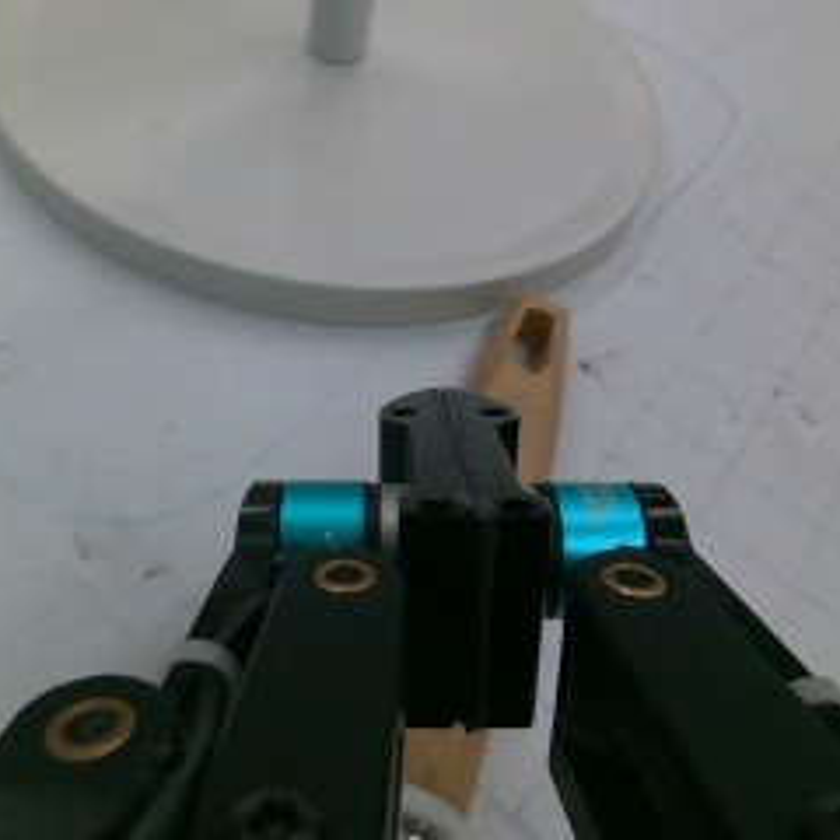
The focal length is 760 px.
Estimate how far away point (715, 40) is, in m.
0.304
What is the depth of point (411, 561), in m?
0.079
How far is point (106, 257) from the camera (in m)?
0.189
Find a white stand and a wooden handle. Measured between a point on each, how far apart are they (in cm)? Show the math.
White stand: at (397, 187), depth ~ 20.4 cm
Wooden handle: at (523, 358), depth ~ 18.0 cm
Offset in the image plane ~ 5.6 cm
Depth offset = 20.4 - 18.0 = 2.4 cm
Distance = sqrt(offset in the image plane**2 + depth offset**2) = sqrt(5.6**2 + 2.4**2) = 6.1 cm
